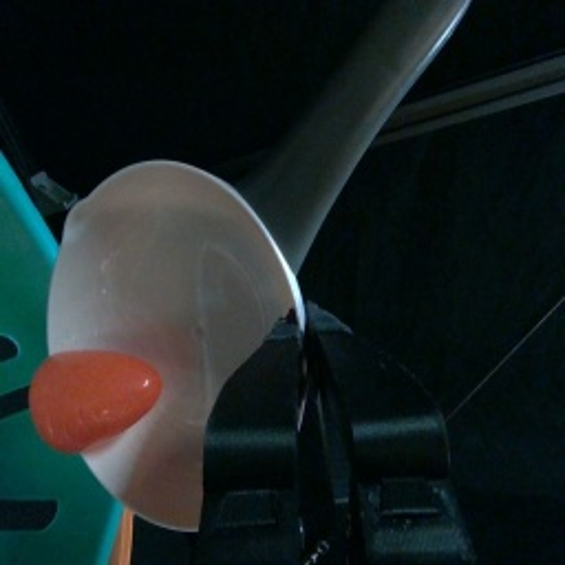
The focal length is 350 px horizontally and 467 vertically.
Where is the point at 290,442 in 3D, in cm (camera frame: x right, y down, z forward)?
(0.1, 2.5, 7.2)

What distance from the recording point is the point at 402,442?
72 millimetres

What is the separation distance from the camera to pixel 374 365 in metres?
0.094

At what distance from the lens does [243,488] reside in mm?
71

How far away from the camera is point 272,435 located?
0.073 meters

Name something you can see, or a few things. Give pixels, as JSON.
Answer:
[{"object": "tilted pan", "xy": [190, 332]}]

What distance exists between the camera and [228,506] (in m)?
0.071

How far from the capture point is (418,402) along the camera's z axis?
7.9 centimetres

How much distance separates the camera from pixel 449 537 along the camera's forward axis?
66 mm

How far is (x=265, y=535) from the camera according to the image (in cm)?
6.8

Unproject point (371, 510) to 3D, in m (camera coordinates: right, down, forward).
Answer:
(0.018, 0.035, 0.070)
